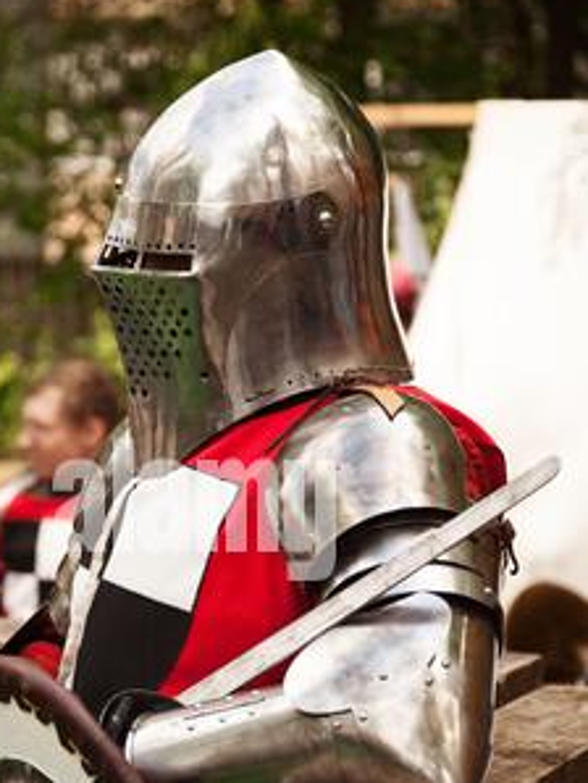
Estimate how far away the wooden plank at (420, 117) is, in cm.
739.6
